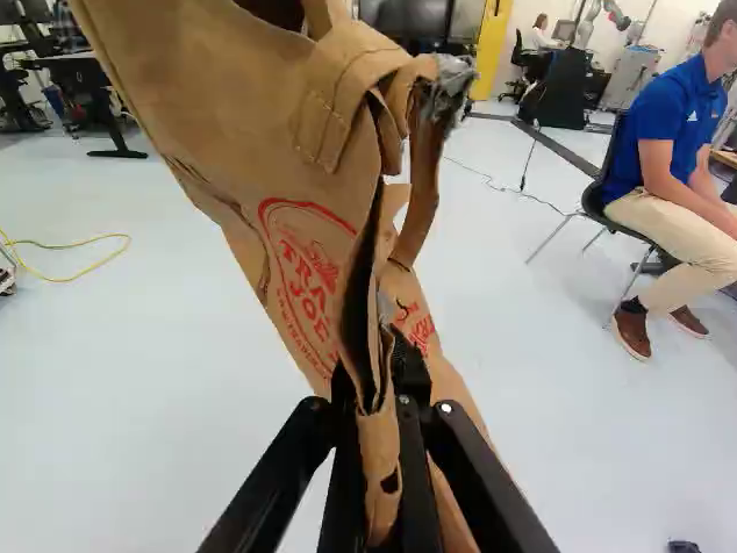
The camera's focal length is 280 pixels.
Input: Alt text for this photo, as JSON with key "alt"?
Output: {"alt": "A black gripper grasps a worn brown paper bag with red printing in a lab, with a seated person in a blue shirt at right."}
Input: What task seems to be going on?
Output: A black gripper is holding up a brown paper bag.
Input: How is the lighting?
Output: Bright and even, indoors
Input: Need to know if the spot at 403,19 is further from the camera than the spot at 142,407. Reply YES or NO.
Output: YES
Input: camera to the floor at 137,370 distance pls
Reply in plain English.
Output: The floor at 137,370 appears at a camera distance of 1.07 meters.
